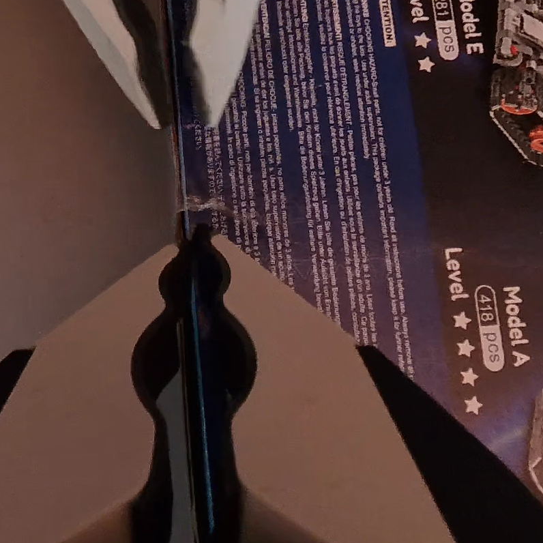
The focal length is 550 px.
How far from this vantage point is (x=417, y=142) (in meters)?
0.167

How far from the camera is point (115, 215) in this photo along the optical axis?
205mm

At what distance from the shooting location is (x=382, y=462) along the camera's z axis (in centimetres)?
7.7

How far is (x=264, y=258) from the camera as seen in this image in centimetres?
15.3

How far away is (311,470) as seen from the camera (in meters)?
0.074

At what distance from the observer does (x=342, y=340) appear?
3.96 inches

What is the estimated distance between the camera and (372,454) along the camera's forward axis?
0.078 metres

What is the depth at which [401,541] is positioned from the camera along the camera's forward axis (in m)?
0.067
